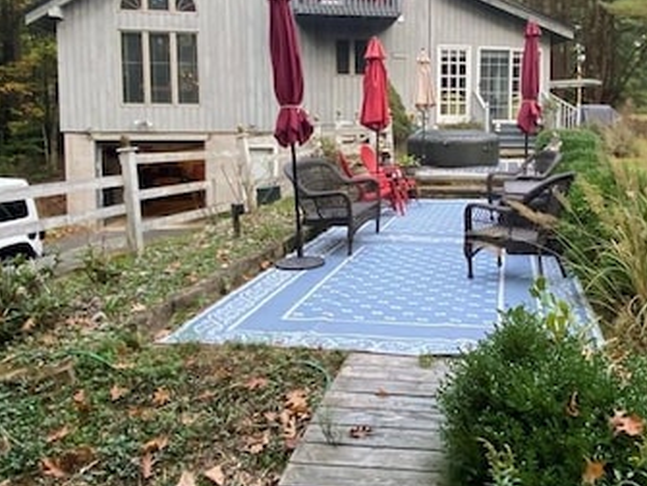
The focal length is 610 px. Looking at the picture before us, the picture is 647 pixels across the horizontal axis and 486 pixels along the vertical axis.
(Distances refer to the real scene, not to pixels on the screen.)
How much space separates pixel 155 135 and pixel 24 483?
42.4 feet

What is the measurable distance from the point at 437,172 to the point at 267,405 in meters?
7.65

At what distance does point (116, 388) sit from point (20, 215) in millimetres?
5945

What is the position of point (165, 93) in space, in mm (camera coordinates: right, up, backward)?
(-3705, 3636, -14910)

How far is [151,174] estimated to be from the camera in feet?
59.6

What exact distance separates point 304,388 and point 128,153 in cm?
382

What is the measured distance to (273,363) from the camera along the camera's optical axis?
3624 mm

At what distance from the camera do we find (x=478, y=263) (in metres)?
5.56

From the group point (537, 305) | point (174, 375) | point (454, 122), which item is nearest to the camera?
point (174, 375)

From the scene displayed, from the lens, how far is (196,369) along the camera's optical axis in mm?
3636

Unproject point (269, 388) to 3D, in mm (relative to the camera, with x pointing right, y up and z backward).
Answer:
(-258, -745, -3379)

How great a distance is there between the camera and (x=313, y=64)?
14.8 m

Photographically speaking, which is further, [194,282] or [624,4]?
[624,4]

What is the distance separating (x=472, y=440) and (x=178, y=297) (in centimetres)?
281

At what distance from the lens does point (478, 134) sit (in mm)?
10894

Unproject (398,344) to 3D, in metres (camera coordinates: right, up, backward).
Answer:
(0.48, -0.61, -3.81)

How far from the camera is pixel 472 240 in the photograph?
500 cm

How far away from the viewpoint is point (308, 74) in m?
14.8

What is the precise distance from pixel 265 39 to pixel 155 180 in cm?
609

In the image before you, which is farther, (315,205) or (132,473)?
(315,205)

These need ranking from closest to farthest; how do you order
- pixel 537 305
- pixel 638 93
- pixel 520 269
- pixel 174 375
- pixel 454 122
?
pixel 174 375, pixel 537 305, pixel 520 269, pixel 454 122, pixel 638 93

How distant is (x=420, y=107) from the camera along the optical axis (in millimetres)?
12176

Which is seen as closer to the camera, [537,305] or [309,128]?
[537,305]
